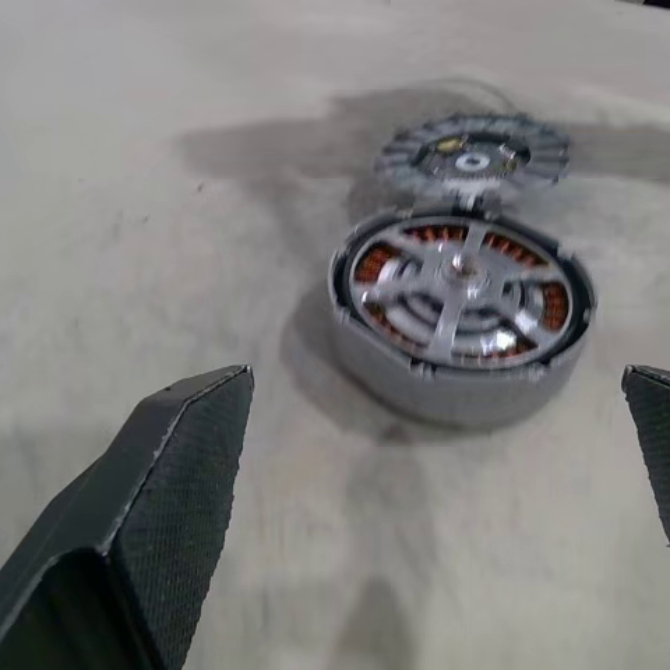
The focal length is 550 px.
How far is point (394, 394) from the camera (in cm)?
18.9
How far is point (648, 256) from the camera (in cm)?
26.4
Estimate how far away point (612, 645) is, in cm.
14.2
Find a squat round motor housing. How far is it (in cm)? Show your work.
Position in the image: (464, 307)
Opposite edges: (331, 295), (585, 336)
Size in pixels = √((585 - 331)² + (336 - 295)²) = 257 px
Actual size ≈ 9.0 cm
Depth = focal length · actual size / size in pixels = 550 · 9.0 / 257 = 19.3 cm
